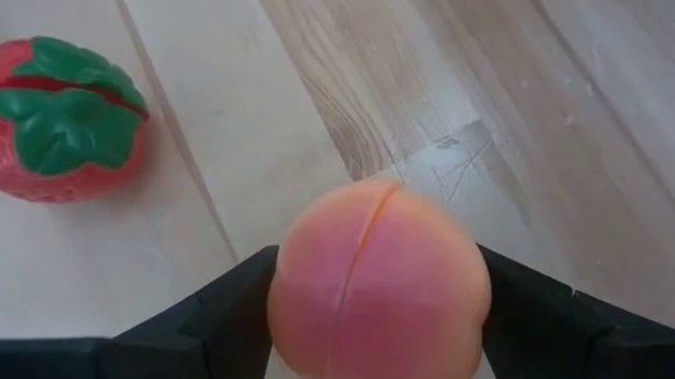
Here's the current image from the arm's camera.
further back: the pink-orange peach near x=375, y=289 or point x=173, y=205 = point x=173, y=205
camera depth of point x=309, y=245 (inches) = 3.0
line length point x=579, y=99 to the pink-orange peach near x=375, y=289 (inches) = 3.7
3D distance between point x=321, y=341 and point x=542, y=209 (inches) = 3.2
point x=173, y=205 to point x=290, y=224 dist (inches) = 1.6
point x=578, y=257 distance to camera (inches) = 4.3
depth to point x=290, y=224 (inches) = 4.7
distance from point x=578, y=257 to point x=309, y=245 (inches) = 3.3
